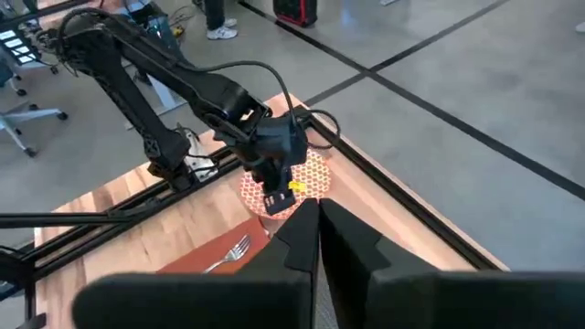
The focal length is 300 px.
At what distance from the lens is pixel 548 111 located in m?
1.71

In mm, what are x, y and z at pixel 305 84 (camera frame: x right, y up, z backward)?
(111, 604, -2260)

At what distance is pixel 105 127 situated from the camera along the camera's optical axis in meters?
2.24

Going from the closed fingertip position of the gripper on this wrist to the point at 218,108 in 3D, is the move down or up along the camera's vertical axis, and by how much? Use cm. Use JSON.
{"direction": "up", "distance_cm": 9.8}

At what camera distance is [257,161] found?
0.51 meters

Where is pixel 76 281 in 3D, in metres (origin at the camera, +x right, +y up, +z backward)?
(-0.451, -0.248, -0.616)

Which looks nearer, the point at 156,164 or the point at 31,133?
the point at 156,164

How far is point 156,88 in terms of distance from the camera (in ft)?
7.05

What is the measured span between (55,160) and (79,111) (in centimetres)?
58.6

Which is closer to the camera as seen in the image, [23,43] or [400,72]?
[23,43]

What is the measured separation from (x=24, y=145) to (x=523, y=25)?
3931 mm

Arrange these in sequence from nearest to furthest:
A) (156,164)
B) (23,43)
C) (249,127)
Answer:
1. (249,127)
2. (156,164)
3. (23,43)

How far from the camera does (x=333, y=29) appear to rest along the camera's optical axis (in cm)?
280.2

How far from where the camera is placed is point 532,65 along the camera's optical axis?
2.01m

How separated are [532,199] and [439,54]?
1.35 metres

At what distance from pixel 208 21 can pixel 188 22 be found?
700mm

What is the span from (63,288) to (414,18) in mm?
3096

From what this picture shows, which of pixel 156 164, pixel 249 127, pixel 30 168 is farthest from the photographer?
pixel 30 168

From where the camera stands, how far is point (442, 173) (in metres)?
1.56

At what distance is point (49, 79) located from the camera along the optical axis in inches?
116.35

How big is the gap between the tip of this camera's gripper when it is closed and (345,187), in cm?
58.0

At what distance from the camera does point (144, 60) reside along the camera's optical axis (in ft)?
1.40

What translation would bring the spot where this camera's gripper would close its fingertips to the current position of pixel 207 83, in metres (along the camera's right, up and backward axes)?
(-0.135, 0.138, -0.330)

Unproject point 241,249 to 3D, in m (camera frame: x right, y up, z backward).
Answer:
(-0.100, -0.172, -0.597)

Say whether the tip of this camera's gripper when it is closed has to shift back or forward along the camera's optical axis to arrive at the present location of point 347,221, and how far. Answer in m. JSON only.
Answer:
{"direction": "back", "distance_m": 0.024}

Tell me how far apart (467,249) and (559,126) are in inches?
64.47
